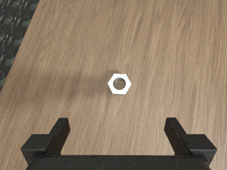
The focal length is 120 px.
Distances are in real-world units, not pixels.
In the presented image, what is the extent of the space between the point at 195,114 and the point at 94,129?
0.189m

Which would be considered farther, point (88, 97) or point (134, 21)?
point (134, 21)

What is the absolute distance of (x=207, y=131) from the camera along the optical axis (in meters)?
0.214

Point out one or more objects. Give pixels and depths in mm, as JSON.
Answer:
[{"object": "nut", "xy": [116, 78], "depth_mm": 232}]

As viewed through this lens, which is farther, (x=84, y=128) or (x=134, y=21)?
(x=134, y=21)

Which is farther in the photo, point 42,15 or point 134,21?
point 42,15

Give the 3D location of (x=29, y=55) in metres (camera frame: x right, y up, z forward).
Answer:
(-0.194, 0.068, 0.277)

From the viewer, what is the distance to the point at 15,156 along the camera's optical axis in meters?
0.231

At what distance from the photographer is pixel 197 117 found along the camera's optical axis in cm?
22.0

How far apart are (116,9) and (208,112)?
0.293 meters

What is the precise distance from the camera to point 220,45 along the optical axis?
24.5 centimetres

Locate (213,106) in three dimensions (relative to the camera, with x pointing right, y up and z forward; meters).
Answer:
(0.184, -0.039, 0.222)

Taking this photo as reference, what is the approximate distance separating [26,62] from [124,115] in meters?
0.251

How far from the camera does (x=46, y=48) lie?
0.910 ft

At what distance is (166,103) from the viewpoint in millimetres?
230

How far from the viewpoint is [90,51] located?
10.48 inches

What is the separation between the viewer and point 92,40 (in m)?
0.272

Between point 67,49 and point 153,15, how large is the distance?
0.681 feet
